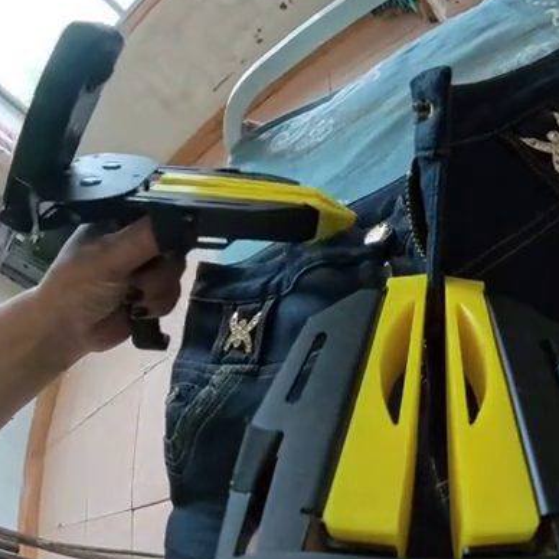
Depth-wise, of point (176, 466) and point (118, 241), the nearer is point (118, 241).
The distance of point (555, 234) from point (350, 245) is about sixteen centimetres.
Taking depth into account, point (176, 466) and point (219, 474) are six centimetres apart.
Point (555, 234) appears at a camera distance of twenty centimetres.
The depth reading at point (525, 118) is twenty-five centimetres.
